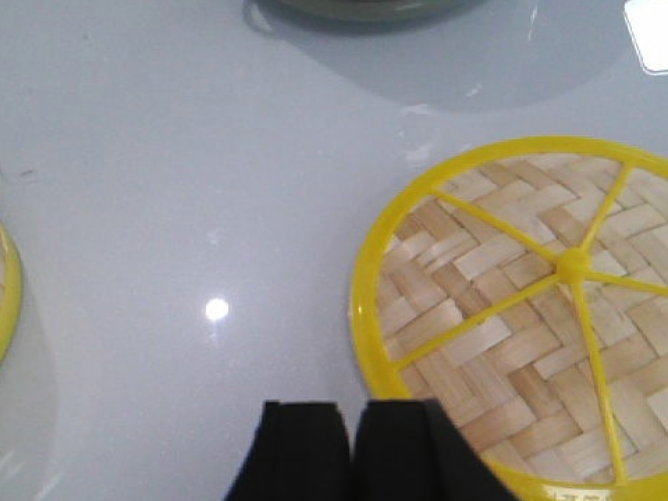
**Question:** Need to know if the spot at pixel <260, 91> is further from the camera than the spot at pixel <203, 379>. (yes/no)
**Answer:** Yes

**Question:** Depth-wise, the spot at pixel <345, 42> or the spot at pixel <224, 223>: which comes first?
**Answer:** spot at pixel <224, 223>

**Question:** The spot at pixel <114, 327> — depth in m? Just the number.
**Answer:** 0.394

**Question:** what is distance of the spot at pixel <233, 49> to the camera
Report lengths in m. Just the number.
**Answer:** 0.516

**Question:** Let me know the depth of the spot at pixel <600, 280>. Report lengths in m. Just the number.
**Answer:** 0.332

